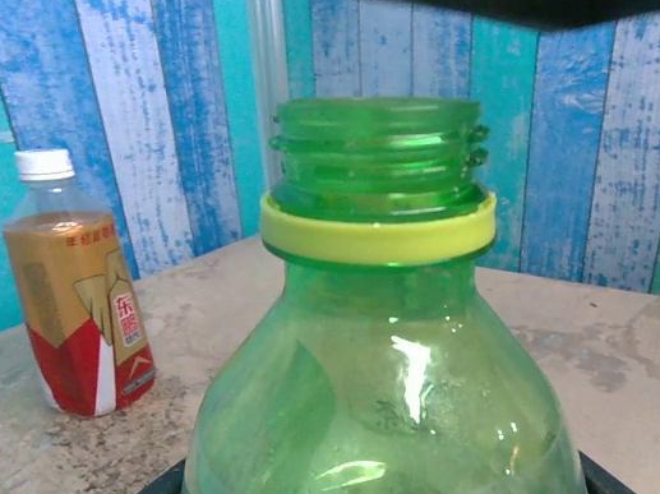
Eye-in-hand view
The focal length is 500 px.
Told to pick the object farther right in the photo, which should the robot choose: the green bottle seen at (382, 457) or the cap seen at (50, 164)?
the green bottle
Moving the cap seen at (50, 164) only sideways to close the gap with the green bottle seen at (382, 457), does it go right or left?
right
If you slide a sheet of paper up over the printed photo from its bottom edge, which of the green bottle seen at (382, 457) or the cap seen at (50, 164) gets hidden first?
the green bottle
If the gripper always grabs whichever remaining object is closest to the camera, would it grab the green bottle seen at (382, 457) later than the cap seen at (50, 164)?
no
